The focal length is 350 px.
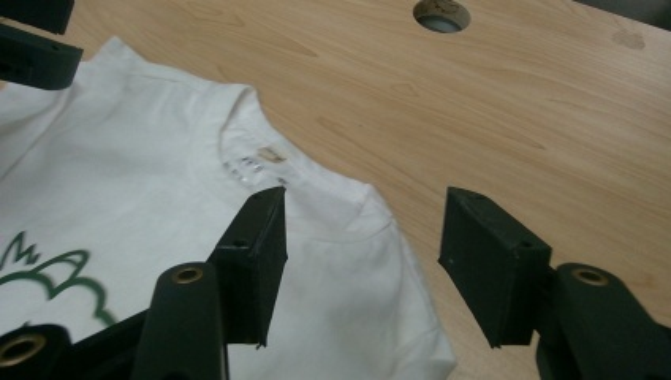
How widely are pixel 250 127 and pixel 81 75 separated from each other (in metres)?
0.138

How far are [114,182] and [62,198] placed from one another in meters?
0.030

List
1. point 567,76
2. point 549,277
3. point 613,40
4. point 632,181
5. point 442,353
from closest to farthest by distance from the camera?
point 549,277
point 442,353
point 632,181
point 567,76
point 613,40

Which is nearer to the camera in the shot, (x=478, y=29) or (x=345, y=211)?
(x=345, y=211)

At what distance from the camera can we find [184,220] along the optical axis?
197 millimetres

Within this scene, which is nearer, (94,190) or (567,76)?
(94,190)

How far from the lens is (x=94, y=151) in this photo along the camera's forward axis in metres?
0.220

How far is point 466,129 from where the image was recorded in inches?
9.26

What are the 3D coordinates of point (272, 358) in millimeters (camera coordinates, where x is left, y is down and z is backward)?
(29, 80, -163)

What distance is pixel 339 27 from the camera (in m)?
0.285

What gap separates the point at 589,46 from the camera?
0.919 feet

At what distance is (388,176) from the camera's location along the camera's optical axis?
0.706 ft

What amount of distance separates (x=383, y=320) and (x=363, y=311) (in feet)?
0.036

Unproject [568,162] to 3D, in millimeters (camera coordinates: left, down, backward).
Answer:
(-153, -18, -223)

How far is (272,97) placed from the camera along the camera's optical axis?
246mm

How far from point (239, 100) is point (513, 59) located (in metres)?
0.214

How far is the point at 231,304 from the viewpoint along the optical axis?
7.1cm

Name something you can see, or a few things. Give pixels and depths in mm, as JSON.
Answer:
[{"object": "neck label", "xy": [269, 154], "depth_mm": 222}, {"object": "shirt", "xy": [143, 198], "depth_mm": 204}]
